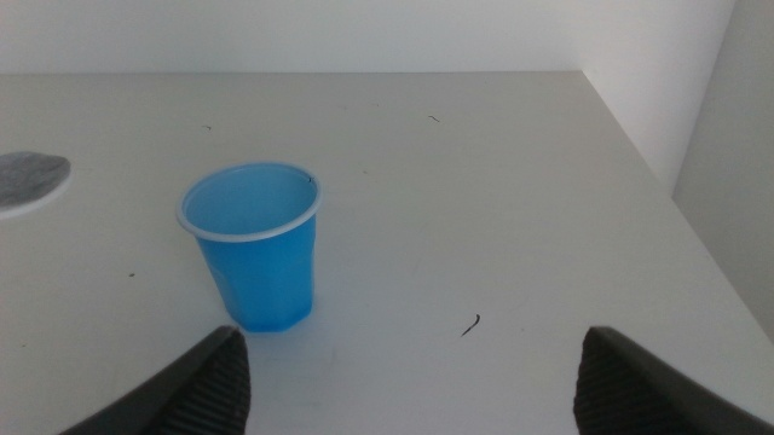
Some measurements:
The cup sits on which side of the fingers, left or right?
Answer: left
How far ahead of the fingertips, in the direction they point, is the cup in centimeters? Just the number.
Answer: 20.0
